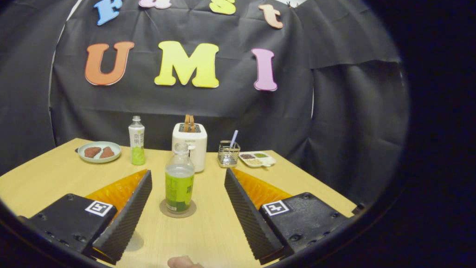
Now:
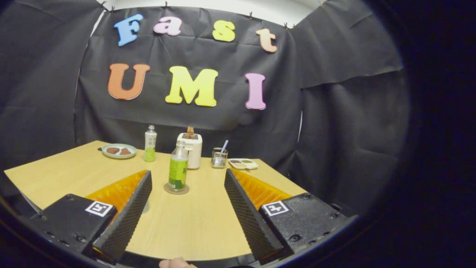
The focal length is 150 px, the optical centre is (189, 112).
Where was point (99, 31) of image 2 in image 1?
[76, 14]
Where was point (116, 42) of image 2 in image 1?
[95, 22]
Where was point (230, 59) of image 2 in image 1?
[232, 33]
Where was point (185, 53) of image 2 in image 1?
[177, 27]
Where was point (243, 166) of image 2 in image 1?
[259, 163]
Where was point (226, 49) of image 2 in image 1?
[227, 22]
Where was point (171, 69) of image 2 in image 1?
[161, 45]
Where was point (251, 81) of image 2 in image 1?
[258, 58]
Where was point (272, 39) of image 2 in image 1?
[276, 15]
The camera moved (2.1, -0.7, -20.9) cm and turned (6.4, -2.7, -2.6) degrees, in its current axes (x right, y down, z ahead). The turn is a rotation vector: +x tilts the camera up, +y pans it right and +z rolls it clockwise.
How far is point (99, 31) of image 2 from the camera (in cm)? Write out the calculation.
In image 1: (76, 14)
Lens distortion: too large to triangulate
Estimated depth ≈ 97.1 cm
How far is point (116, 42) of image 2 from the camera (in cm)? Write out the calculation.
In image 1: (95, 22)
Lens distortion: too large to triangulate
Estimated depth ≈ 100.8 cm
